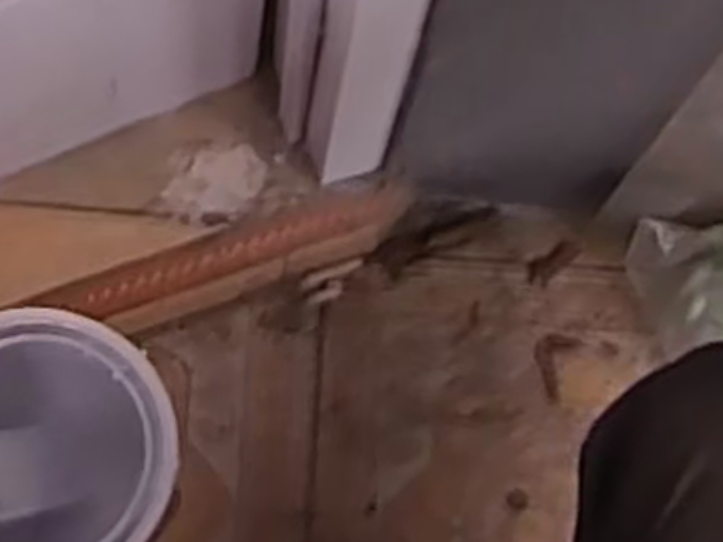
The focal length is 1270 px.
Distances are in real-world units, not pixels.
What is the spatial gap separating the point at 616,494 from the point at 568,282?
30.7 cm

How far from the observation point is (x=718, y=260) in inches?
35.34

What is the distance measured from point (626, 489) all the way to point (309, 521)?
0.277m

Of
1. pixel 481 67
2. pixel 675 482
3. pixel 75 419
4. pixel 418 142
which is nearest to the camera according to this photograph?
pixel 75 419

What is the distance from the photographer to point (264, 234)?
0.883m

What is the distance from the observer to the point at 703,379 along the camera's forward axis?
0.654 meters

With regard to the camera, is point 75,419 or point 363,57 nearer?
point 75,419

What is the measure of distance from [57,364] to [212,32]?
0.343 metres

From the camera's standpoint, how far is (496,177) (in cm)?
90.6

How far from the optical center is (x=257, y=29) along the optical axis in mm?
850

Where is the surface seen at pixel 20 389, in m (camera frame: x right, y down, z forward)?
(-0.146, 0.051, 0.532)

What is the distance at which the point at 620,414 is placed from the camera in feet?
2.275

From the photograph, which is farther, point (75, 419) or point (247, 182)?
point (247, 182)

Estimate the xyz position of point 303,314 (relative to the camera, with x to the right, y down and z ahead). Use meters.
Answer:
(-0.044, 0.032, 0.941)

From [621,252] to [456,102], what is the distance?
0.221 metres

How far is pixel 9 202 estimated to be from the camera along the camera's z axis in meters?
0.883

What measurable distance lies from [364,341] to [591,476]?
27.3 cm

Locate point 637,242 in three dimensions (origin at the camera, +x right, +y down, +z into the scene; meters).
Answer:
(0.194, -0.020, 0.928)

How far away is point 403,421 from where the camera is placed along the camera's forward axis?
92.1 cm

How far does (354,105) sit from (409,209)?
0.712ft

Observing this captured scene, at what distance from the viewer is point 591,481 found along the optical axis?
0.705 m

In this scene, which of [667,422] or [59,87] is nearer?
[667,422]

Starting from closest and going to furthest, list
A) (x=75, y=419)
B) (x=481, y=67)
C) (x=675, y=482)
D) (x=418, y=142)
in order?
(x=75, y=419), (x=675, y=482), (x=481, y=67), (x=418, y=142)
